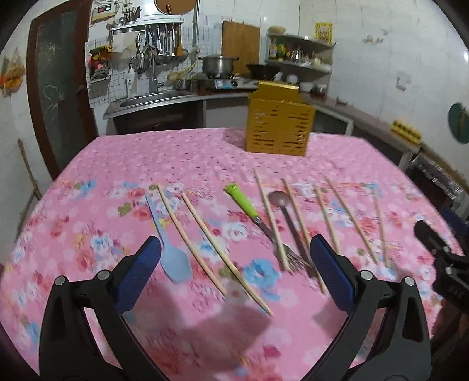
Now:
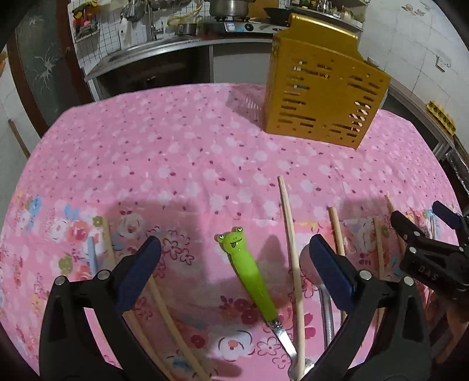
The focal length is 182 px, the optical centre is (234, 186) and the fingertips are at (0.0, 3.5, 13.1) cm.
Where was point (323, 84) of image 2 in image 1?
[275, 120]
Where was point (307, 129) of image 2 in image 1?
[270, 147]
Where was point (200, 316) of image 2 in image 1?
[217, 219]
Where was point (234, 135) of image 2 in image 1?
[228, 153]
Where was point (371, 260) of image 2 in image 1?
[315, 201]
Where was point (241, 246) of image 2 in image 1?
[236, 188]
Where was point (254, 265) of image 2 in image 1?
[243, 196]
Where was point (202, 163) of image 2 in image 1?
[212, 163]
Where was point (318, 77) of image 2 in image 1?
[271, 116]
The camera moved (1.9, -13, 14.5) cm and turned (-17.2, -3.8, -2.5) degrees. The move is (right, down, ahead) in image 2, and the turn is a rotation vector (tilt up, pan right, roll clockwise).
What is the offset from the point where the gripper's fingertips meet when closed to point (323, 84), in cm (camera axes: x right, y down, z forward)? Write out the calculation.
In image 1: (275, 120)
Lens distortion: too large to triangulate
Estimated depth ≈ 16.4 cm
Right of the camera ≈ 10.1 cm
Down from the camera ≈ -11.6 cm
From the fingertips = (right, down, depth) − fingertips = (10.1, -11.6, 16.4) − (0.0, 3.5, 13.1) = (10.1, -15.1, 3.3) cm
Between the fingers? no
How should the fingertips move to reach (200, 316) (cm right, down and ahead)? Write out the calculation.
In image 1: (217, 219)
Lens distortion: too large to triangulate
Estimated depth ≈ 11.1 cm
Right of the camera ≈ -2.6 cm
Down from the camera ≈ 9.9 cm
From the fingertips = (right, down, depth) − fingertips = (-2.6, 9.9, 11.1) − (0.0, 3.5, 13.1) = (-2.6, 6.4, -2.0) cm
Between the fingers? no
